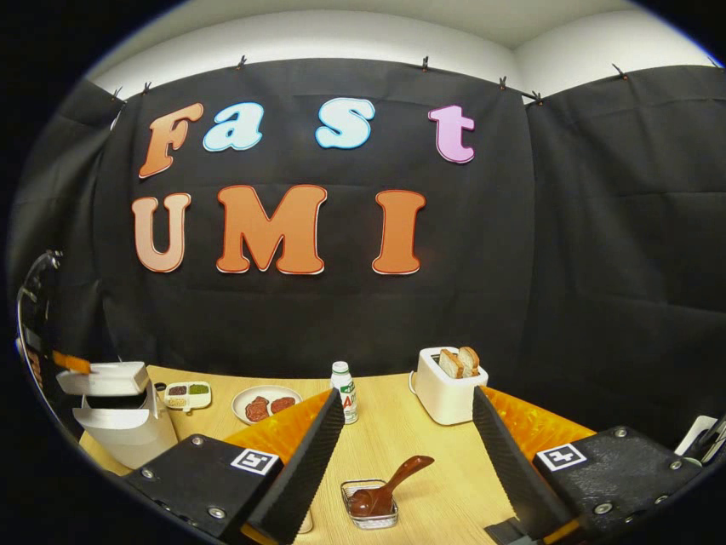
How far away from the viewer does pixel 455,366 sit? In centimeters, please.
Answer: roughly 55.4 centimetres
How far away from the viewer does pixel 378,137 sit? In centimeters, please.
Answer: roughly 83.6 centimetres
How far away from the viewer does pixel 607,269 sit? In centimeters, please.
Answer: roughly 62.5 centimetres
